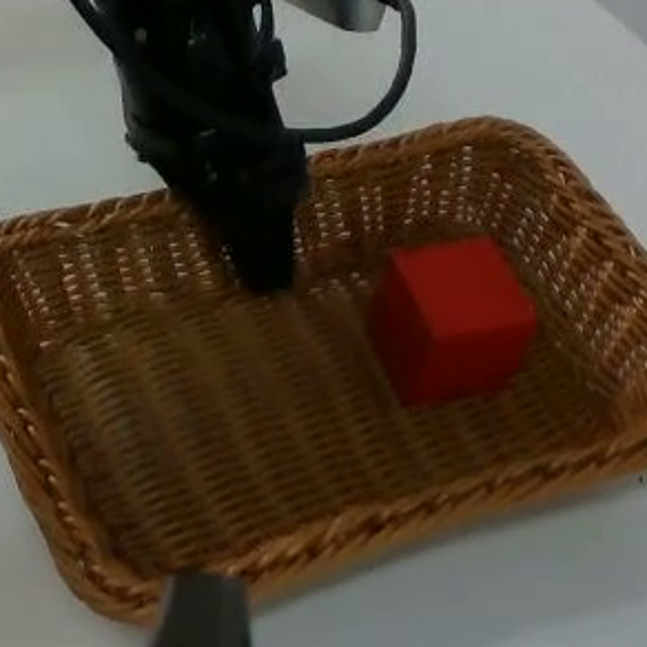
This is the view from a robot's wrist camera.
The width across the red block works out to 73 mm.
The basket has a depth from the camera of 588 mm.
